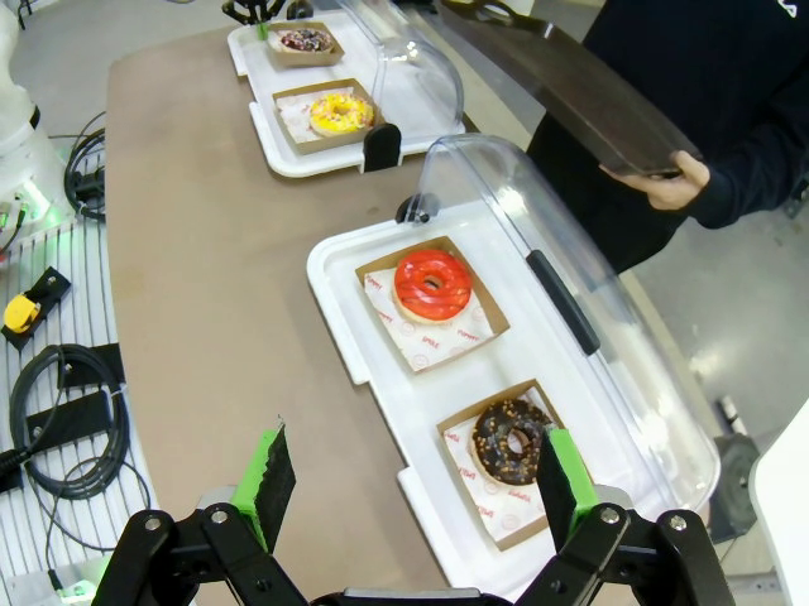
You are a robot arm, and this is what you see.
### From the camera's viewpoint, on which side of the lid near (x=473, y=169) is the yellow donut near (x=338, y=112) not located: right or left?
right

### Would pushing the lid toward the yellow donut near (x=338, y=112) send it rightward in this image?
no

### If the image is revealed gradually from the bottom up, which of the chocolate donut near (x=518, y=419) or the red donut near (x=431, y=280) appears first?
the chocolate donut

### In a Cartesian frame with y pointing up over the image, would subtracting the y of the yellow donut near (x=338, y=112) from the y of the red donut near (x=431, y=280) give a positive or negative number?
negative

